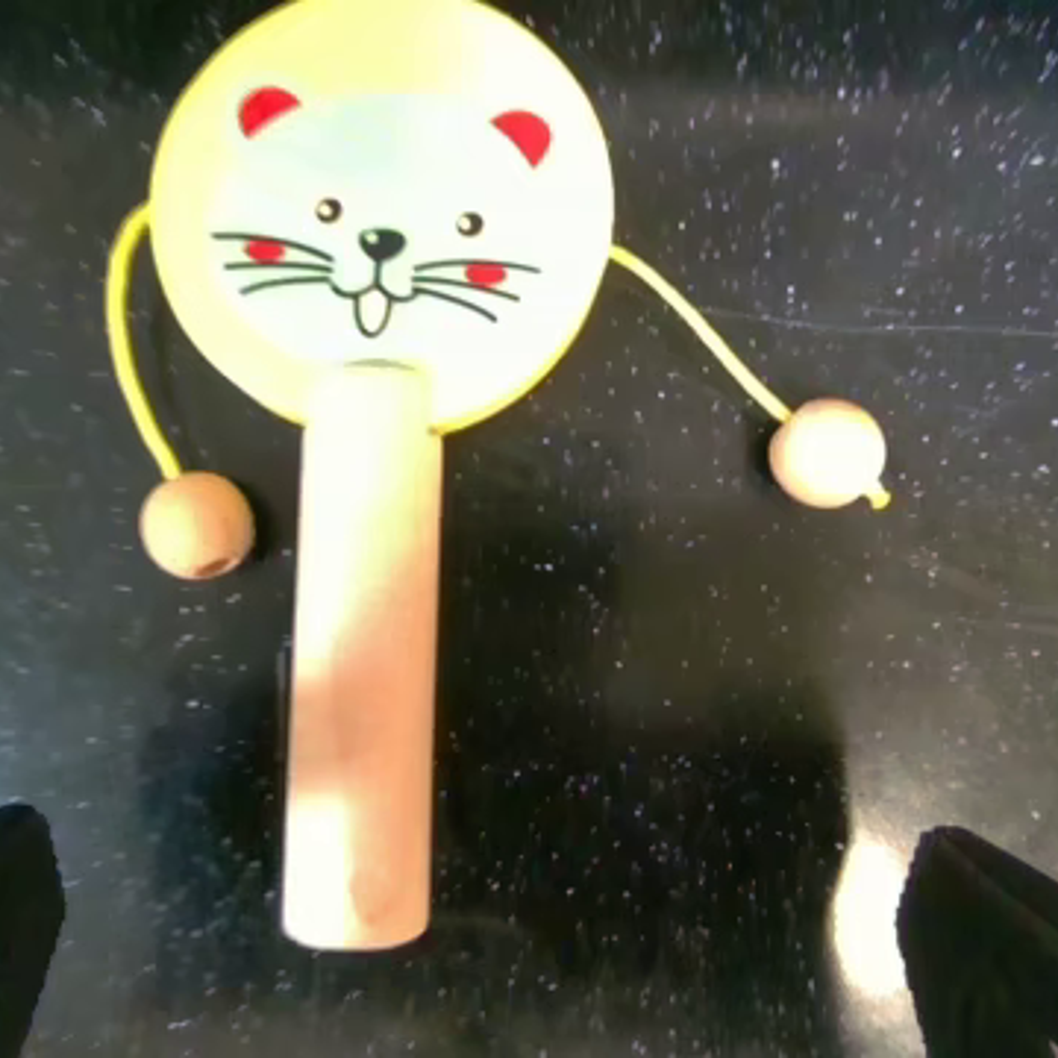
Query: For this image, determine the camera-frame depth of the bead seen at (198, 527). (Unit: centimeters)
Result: 10.9 cm
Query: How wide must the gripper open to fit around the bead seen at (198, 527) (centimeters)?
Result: 1.2 cm
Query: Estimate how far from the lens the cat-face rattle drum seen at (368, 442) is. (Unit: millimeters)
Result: 106 mm
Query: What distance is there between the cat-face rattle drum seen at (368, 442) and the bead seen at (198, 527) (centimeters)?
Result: 2.2 cm
